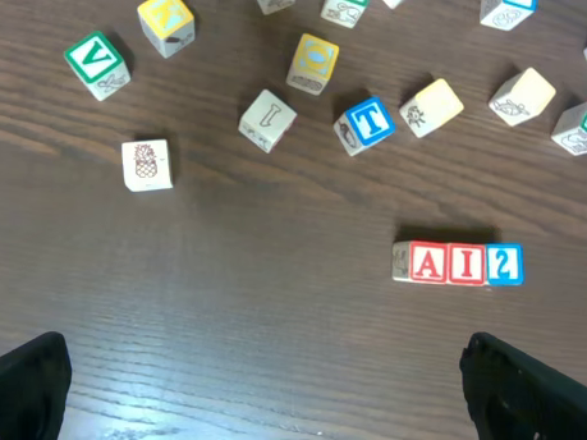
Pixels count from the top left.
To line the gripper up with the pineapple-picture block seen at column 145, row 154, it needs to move 8.0 cm left.
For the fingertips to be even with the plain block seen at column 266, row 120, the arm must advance 22.5 cm.
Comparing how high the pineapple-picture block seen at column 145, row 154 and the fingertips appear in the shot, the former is higher.
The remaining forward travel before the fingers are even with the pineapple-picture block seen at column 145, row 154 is 20.0 cm.
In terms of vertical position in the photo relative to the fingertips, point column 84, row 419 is further down.
